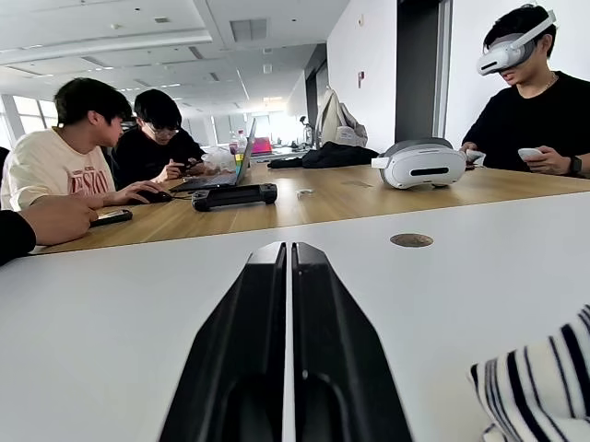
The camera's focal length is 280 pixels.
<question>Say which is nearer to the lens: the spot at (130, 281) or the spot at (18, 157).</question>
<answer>spot at (130, 281)</answer>
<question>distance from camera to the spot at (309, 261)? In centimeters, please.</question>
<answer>7.8</answer>
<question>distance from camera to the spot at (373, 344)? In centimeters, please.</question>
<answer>5.8</answer>
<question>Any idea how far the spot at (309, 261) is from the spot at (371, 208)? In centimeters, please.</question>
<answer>52.0</answer>
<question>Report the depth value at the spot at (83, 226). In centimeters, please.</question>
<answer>55.5</answer>
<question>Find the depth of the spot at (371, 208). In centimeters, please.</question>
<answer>57.2</answer>
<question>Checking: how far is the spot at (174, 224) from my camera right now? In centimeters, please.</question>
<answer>58.8</answer>
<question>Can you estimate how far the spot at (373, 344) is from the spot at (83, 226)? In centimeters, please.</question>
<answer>66.6</answer>
